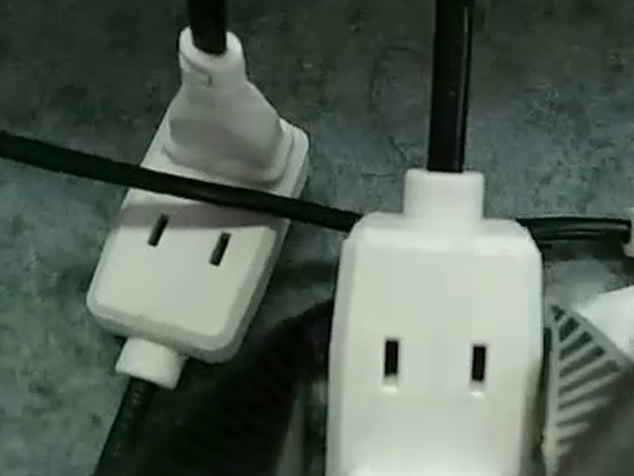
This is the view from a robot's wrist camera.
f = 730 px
Prompt: Please give distance of pixel (x=308, y=196) from the white socket block near (x=439, y=311).
Response: roughly 2.7 inches

Prompt: what is distance of pixel (x=308, y=196) to the camera
Response: roughly 6.6 inches

Prompt: The white socket block near (x=439, y=311) — depth?
Response: roughly 4.1 inches

Prompt: Compute the depth of pixel (x=495, y=350) in camera coordinates.
Response: roughly 4.1 inches

